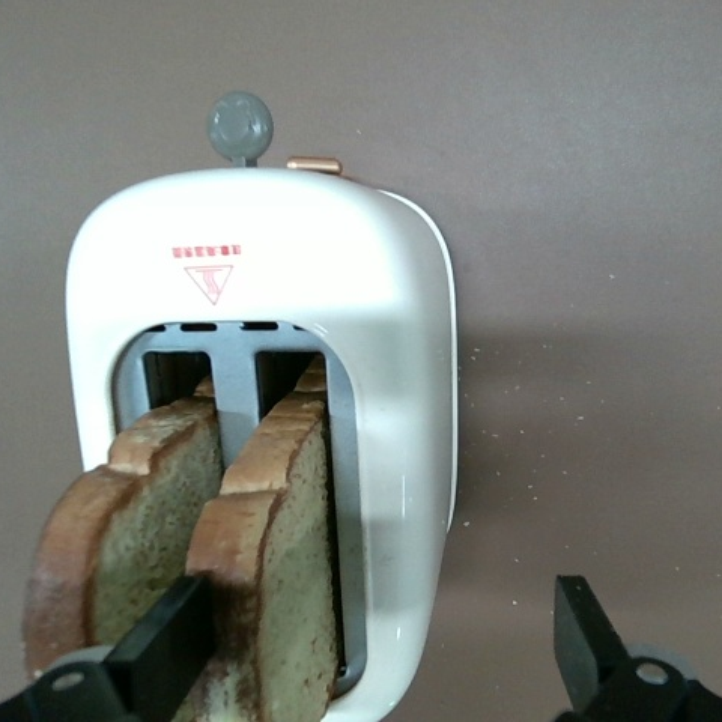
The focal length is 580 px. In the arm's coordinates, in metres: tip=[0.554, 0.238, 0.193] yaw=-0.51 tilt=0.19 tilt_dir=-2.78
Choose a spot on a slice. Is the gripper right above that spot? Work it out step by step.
Slice: at (118, 533)
Where the gripper would land: (406, 517)
Error right in the image ≈ -0.071 m
Error up in the image ≈ 0.020 m (measured parallel to the ground, though from here the point appears below the landing spot)
Image right, in the arm's axes = (cos(yaw), sin(yaw)) = (cos(-0.51), sin(-0.51)) = (0.873, -0.488)
Image up, in the arm's axes = (-sin(yaw), cos(yaw)) = (0.488, 0.873)
Move = error right * image right + error up * image up = -0.071 * (0.873, -0.488) + 0.020 * (0.488, 0.873) = (-0.052, 0.052) m
Goal = tip + move = (0.554, 0.238) + (-0.052, 0.052) = (0.502, 0.290) m
Distance to move = sqrt((-0.052)^2 + 0.052^2) = 0.074 m
Lined up (within 0.02 m)? 0.074 >= 0.02, so no
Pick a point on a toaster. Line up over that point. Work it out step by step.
Toaster: at (227, 274)
Where the gripper would land: (406, 517)
Error right in the image ≈ -0.057 m
Error up in the image ≈ 0.085 m
Image right, in the arm's axes = (cos(yaw), sin(yaw)) = (cos(-0.51), sin(-0.51)) = (0.873, -0.488)
Image up, in the arm's axes = (-sin(yaw), cos(yaw)) = (0.488, 0.873)
Move = error right * image right + error up * image up = -0.057 * (0.873, -0.488) + 0.085 * (0.488, 0.873) = (-0.008, 0.102) m
Goal = tip + move = (0.554, 0.238) + (-0.008, 0.102) = (0.546, 0.340) m
Distance to move = sqrt((-0.008)^2 + 0.102^2) = 0.102 m
Lined up to begin with (within 0.02 m)? 0.102 >= 0.02, so no
